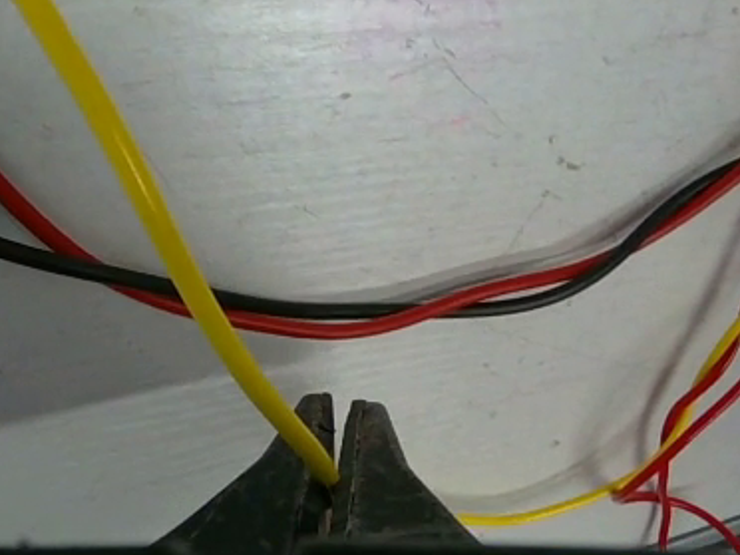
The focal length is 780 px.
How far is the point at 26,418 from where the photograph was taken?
0.485 feet

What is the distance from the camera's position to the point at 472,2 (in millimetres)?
135

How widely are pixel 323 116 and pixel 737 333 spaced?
0.441 feet

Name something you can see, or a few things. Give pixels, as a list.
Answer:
- yellow cable (114, 144)

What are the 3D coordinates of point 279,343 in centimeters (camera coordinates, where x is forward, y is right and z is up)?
(16.0, -1.8, -1.4)

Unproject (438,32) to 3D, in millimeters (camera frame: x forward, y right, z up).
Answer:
(136, 12, 41)

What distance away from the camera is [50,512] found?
0.162 metres

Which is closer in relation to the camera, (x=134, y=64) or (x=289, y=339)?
(x=134, y=64)

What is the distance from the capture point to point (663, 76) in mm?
158

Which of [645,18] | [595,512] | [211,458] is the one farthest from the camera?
[595,512]

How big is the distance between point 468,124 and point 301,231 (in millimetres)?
37

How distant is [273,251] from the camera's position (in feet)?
0.483

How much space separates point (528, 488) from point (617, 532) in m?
0.056

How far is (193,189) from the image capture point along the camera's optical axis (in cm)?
13.5

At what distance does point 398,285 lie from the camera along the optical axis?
163 mm

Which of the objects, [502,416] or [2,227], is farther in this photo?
[502,416]

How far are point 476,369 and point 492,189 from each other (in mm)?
48

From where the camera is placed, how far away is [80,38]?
11.6 cm
